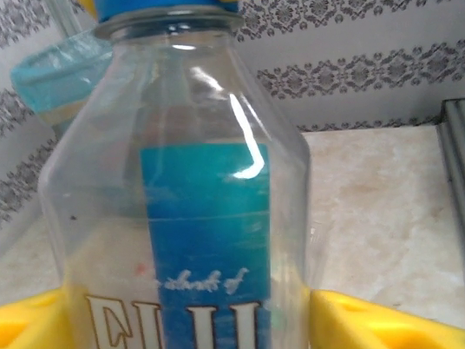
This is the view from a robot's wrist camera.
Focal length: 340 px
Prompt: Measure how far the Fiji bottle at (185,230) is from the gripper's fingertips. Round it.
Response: Approx. 4 centimetres

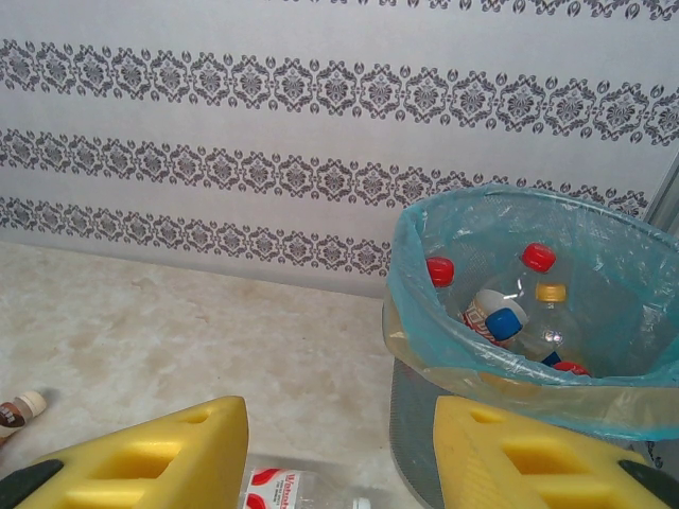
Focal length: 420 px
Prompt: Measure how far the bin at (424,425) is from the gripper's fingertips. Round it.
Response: Approx. 35 centimetres

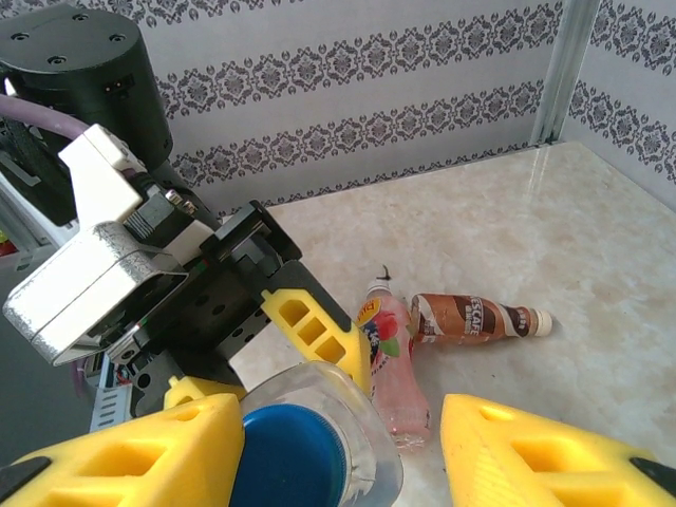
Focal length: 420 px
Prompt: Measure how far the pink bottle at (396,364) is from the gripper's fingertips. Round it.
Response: Approx. 35 centimetres

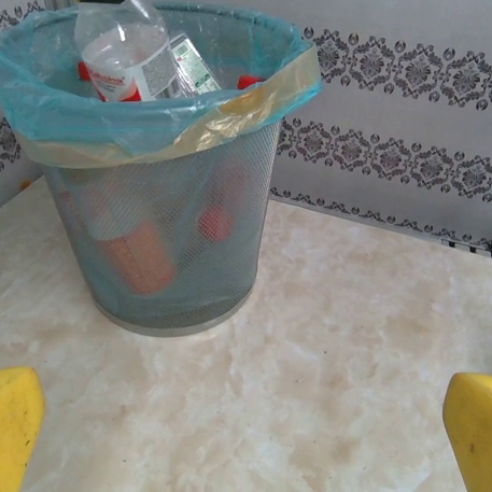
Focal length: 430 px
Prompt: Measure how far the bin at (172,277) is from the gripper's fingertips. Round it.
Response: Approx. 32 centimetres

